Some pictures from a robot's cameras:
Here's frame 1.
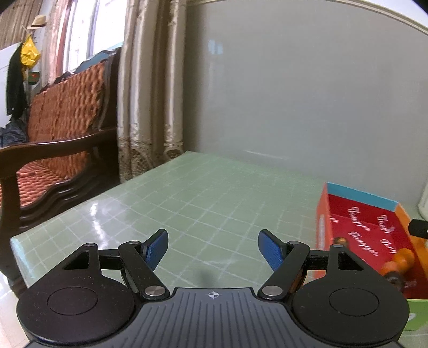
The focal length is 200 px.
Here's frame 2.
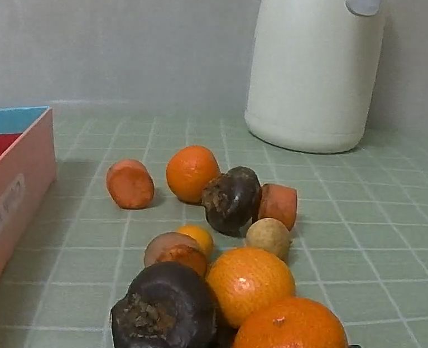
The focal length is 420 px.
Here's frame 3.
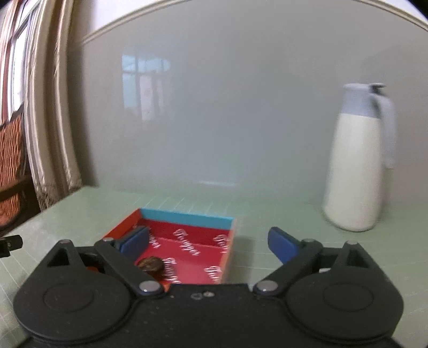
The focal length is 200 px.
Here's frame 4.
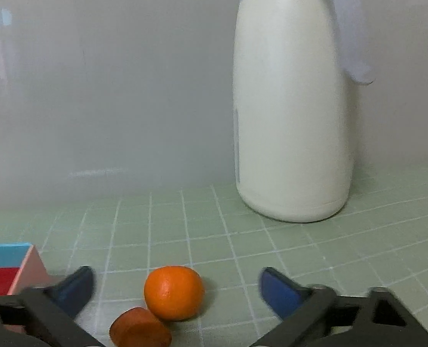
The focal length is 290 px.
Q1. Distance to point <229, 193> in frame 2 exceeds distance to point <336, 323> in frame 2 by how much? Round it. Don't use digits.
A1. Twelve centimetres.

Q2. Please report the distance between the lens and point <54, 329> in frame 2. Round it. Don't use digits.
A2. Eighteen centimetres.

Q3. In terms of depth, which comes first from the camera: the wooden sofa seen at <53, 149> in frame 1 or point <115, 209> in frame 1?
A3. Point <115, 209> in frame 1.

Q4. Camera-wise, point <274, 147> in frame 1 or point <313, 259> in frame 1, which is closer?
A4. Point <313, 259> in frame 1.

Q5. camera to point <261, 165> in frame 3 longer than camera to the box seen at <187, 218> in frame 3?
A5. Yep.

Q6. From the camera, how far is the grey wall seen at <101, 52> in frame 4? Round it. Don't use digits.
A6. Thirty-one centimetres.

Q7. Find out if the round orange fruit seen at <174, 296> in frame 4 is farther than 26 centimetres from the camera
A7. Nope.

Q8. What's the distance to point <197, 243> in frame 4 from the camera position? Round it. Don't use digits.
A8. Twenty-six centimetres.

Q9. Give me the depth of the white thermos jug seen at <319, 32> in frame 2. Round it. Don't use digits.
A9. Thirty-five centimetres.

